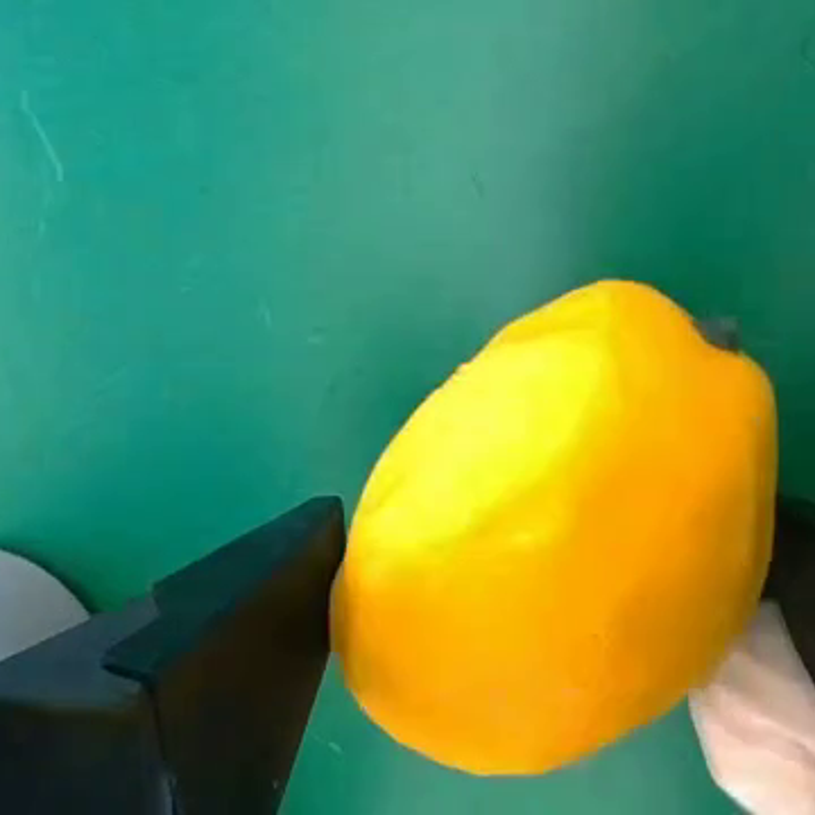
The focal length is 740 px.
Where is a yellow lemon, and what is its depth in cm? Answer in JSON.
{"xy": [546, 589], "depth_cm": 8.2}
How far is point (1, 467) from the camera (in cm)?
14.6
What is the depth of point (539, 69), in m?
0.111
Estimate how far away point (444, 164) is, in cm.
11.7
